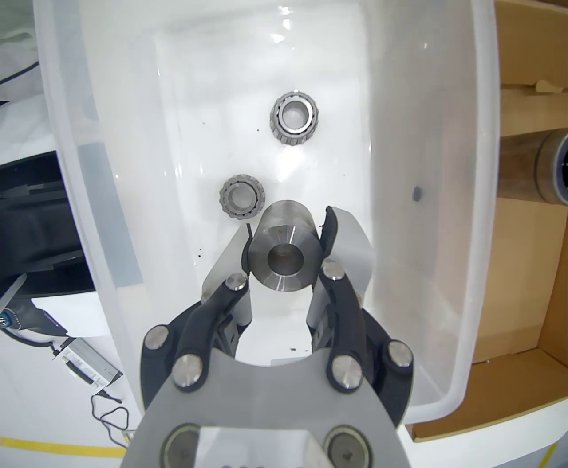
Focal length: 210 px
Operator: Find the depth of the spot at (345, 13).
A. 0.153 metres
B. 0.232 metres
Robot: A
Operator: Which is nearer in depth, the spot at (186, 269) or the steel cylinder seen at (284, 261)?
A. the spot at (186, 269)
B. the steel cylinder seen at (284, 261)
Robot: B
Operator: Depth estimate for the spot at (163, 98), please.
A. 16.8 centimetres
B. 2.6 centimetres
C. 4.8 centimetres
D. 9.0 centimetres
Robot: A
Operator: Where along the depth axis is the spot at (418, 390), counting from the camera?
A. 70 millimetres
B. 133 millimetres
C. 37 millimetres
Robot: B
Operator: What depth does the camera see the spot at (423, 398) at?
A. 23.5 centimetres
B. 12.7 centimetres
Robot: B
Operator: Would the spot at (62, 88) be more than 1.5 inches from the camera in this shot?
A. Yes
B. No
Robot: A
